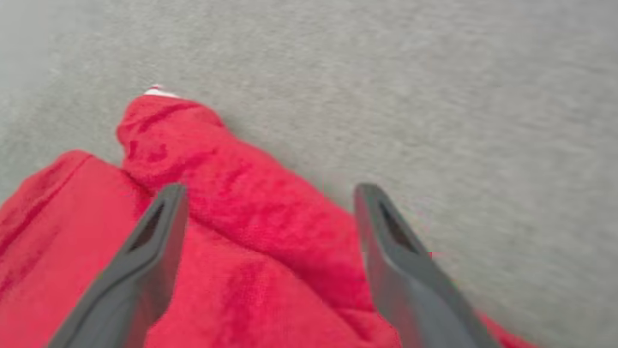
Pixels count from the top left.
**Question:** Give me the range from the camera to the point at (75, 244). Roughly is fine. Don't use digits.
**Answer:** Seventeen centimetres

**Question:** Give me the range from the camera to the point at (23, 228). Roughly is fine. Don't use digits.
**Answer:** Eighteen centimetres

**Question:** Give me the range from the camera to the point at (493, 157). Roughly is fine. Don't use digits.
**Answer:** Sixteen centimetres

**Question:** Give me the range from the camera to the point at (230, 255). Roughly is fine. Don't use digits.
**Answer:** Fifteen centimetres

